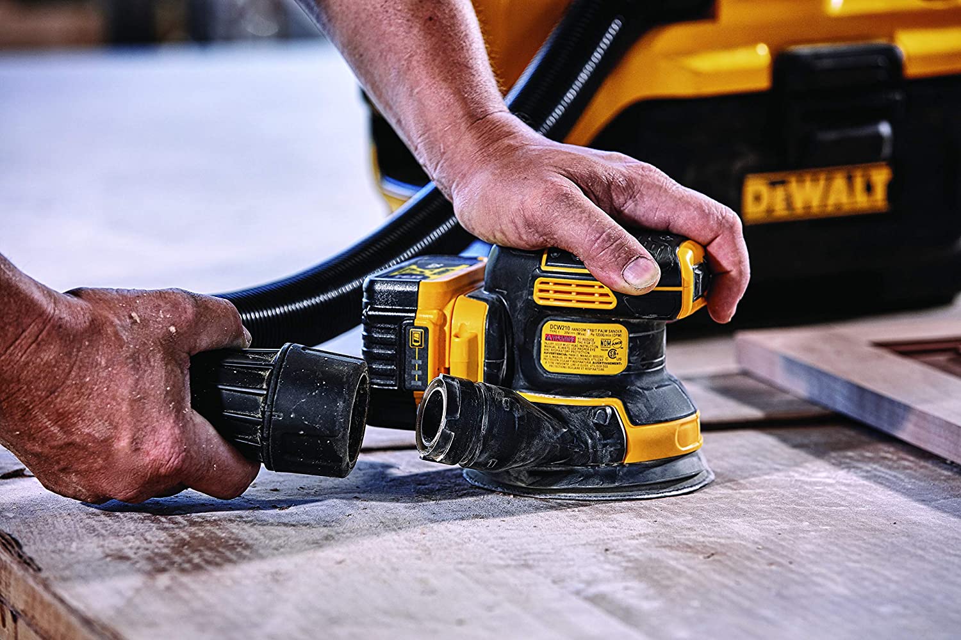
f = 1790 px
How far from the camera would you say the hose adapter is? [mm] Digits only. 931
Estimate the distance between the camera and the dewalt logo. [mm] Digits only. 1346
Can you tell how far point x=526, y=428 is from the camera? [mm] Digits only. 953
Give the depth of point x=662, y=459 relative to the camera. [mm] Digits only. 987
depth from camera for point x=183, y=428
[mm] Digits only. 915
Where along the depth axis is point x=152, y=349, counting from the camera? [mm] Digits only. 913
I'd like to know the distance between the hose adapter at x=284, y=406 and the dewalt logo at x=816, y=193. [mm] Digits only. 564
